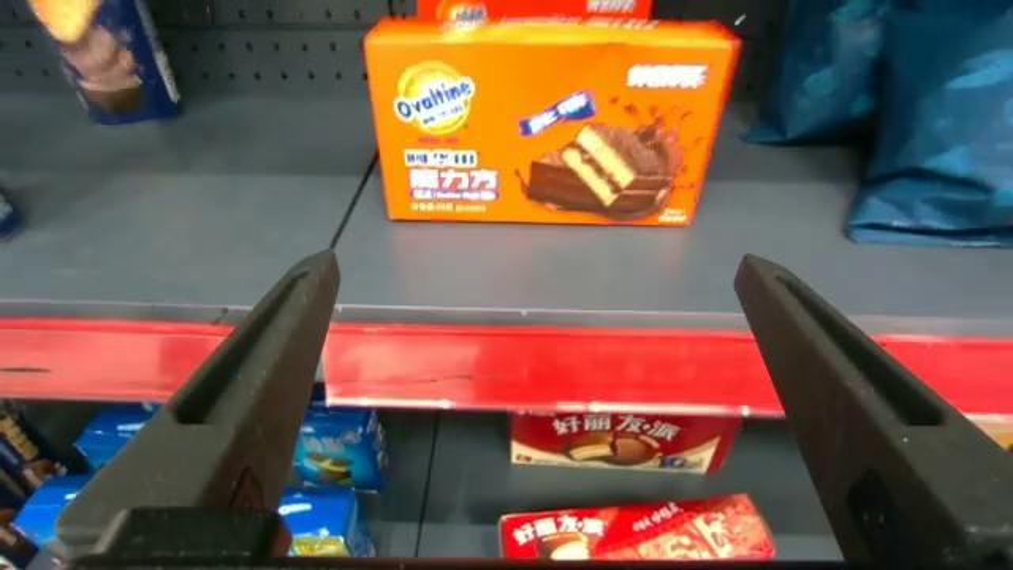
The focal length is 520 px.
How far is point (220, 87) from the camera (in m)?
0.506
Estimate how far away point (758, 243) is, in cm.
31.0
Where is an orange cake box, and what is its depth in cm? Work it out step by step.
Location: (546, 119)
Edge pixels: (375, 117), (717, 124)
Apparent size = sqrt((717 - 375)**2 + (124 - 117)**2) = 342 px
True size ~ 18.9 cm
Distance = focal length * true size / apparent size = 520 * 18.9 / 342 = 28.7 cm
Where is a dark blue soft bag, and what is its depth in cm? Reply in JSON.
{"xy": [934, 200], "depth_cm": 29.7}
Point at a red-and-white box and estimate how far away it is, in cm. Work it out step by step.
Location: (681, 444)
Edge pixels: (511, 437), (731, 446)
Apparent size = sqrt((731 - 511)**2 + (446 - 437)**2) = 220 px
True size ~ 27.7 cm
Distance = focal length * true size / apparent size = 520 * 27.7 / 220 = 65.5 cm
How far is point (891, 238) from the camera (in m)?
0.305
